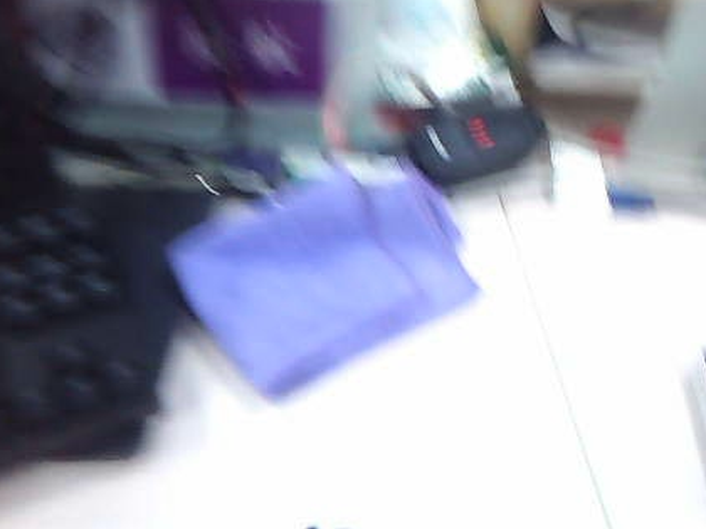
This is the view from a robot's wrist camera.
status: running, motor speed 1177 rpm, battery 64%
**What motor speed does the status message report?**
The reported motor speed is 1177 rpm.

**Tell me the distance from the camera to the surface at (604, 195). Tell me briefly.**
Looks like 21.8 in.

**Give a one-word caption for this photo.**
Desk

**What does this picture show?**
A blurry view of a white surface with a bluish-purple cloth on it, a black keyboard at the left, and a dark rounded object with red markings behind.

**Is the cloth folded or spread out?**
The cloth looks folded.

